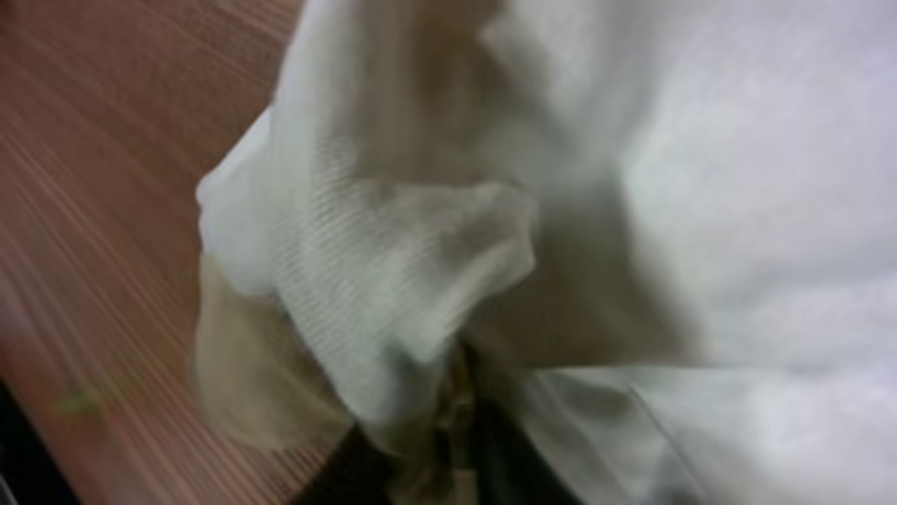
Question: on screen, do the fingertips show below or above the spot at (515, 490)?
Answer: Above

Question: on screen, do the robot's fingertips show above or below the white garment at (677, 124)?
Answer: Below

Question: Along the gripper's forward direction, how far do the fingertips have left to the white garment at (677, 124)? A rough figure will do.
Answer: ~3 cm

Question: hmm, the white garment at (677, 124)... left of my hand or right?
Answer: Right

